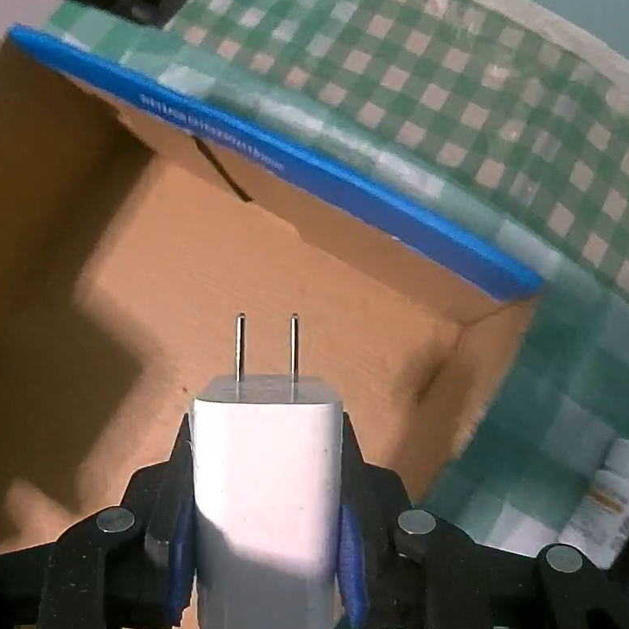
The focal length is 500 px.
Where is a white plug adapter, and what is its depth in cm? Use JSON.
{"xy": [264, 507], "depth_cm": 8.4}
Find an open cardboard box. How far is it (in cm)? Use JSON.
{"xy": [93, 298], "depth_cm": 26.6}
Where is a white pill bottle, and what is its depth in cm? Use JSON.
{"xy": [619, 491], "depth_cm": 16.9}
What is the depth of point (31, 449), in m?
0.262
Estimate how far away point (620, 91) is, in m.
0.499
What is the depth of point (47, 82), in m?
0.204
